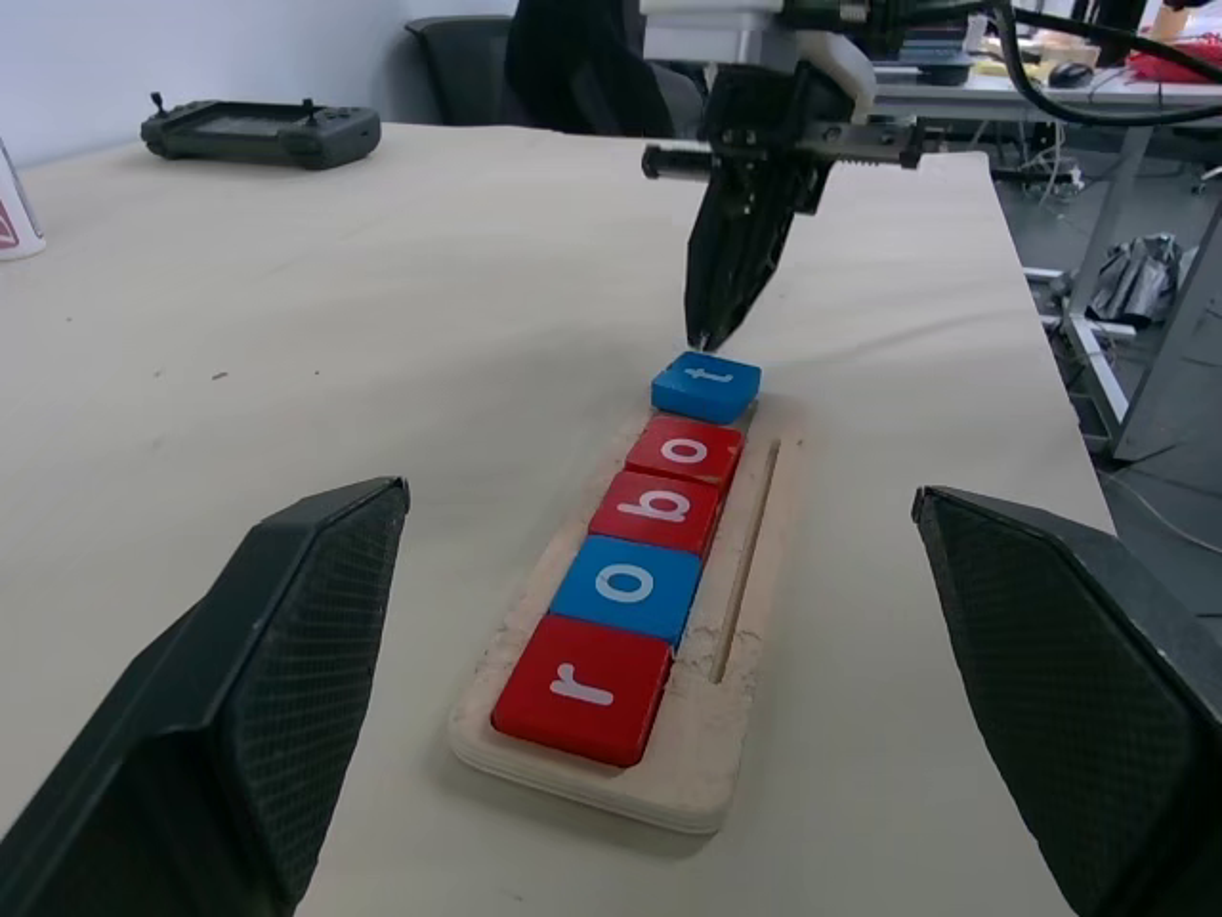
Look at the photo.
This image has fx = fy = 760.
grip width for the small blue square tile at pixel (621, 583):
29mm.
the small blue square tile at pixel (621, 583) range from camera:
174mm.
